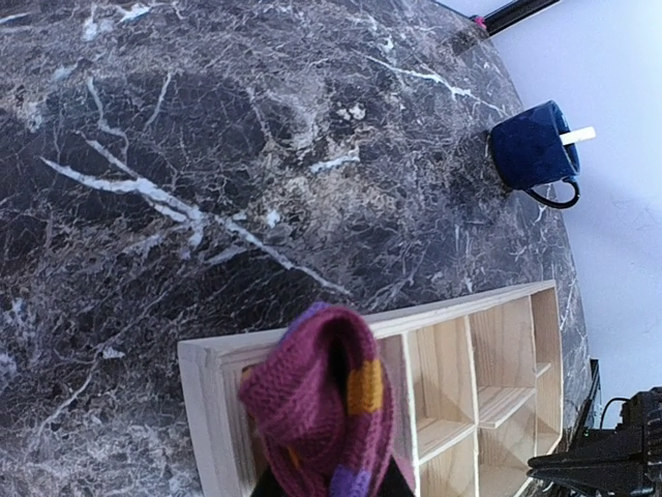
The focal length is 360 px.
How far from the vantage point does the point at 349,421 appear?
0.216 feet

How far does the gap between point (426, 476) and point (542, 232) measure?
0.368 m

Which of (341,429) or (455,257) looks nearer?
(341,429)

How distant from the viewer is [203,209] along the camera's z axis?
0.515 ft

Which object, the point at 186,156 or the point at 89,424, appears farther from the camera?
the point at 186,156

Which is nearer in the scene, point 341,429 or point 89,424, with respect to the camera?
point 341,429

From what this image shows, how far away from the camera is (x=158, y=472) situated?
0.119m

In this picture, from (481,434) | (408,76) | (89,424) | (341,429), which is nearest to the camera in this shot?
(341,429)

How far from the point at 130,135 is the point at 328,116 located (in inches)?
4.85

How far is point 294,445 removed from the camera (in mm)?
64

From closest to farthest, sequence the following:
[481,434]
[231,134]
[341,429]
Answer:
[341,429]
[231,134]
[481,434]

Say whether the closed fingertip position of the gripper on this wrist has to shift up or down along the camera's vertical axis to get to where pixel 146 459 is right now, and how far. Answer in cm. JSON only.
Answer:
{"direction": "down", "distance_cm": 3.5}

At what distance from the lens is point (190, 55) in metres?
0.164

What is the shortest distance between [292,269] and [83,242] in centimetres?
10.1

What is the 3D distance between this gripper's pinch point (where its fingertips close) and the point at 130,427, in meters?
0.087

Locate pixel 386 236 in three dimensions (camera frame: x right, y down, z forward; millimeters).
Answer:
(41, -8, 226)

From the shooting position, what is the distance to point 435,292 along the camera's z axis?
0.815 ft

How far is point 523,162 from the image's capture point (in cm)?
33.4

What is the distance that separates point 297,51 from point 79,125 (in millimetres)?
147

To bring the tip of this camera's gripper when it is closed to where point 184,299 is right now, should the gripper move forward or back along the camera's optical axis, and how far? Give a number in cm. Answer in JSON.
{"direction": "forward", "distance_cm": 5.4}

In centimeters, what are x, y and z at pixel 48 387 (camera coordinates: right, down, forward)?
(-10.6, 5.3, 10.2)

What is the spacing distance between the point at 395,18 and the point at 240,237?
11.45 inches

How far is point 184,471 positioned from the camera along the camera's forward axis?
0.414 ft

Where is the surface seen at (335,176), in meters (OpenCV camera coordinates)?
(0.008, -0.044, 0.209)

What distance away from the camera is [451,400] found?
0.201 meters

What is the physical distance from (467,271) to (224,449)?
0.241 metres

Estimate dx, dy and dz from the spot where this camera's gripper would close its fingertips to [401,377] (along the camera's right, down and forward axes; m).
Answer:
(0.030, 0.000, 0.046)
